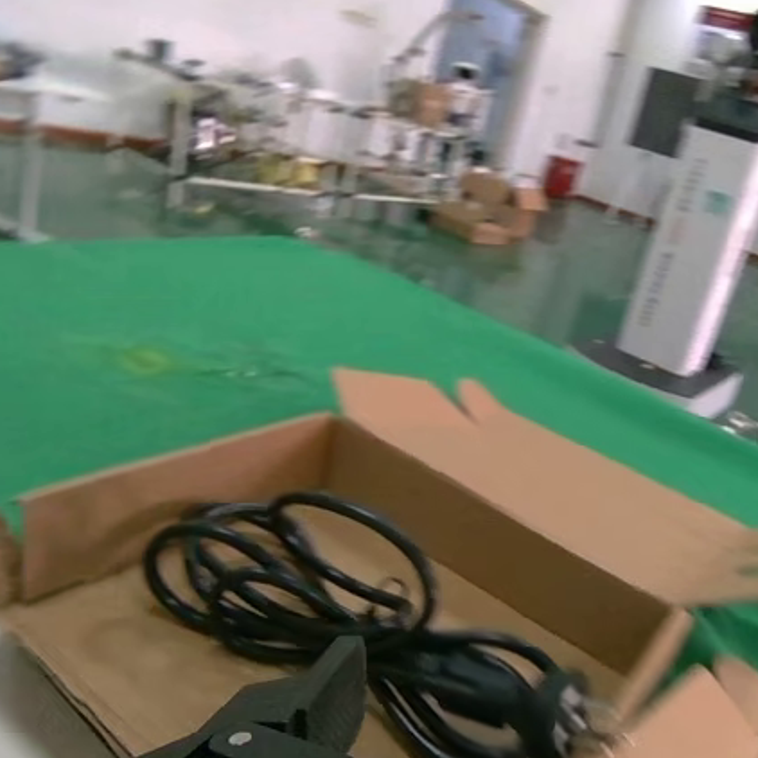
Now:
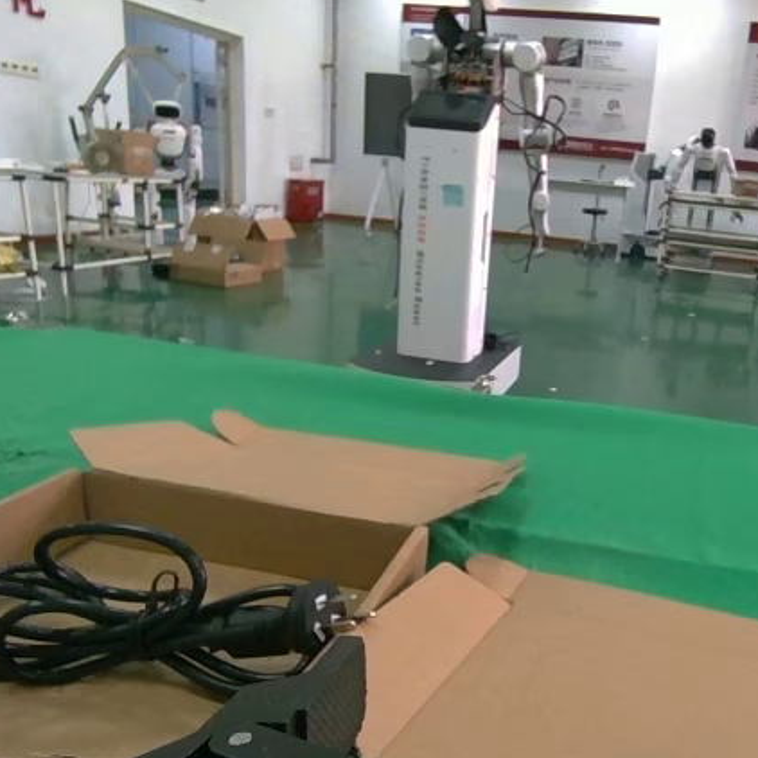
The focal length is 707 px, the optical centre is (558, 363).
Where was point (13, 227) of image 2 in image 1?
[319, 151]
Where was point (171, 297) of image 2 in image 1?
[424, 240]
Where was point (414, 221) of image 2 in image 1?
[669, 222]
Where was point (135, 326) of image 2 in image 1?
[388, 259]
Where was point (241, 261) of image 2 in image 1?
[493, 222]
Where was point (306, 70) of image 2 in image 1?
[593, 56]
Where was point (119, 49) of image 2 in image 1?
[442, 11]
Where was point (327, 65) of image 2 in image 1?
[615, 54]
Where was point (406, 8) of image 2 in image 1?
[705, 10]
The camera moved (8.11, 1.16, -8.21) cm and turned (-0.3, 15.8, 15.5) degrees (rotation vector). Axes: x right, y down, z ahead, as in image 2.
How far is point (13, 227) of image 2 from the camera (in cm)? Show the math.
Same point in image 1: (319, 151)
Lens distortion: too large to triangulate
Depth ≈ 446.4 cm
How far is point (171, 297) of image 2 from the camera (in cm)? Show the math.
Same point in image 1: (424, 240)
Lens distortion: small
Without the rotation = (424, 240) rotated by (0.3, -15.8, -15.5) degrees = (174, 296)
Shift in x = 174 − 171 = 3 px, too small to triangulate
Depth ≈ 420.6 cm
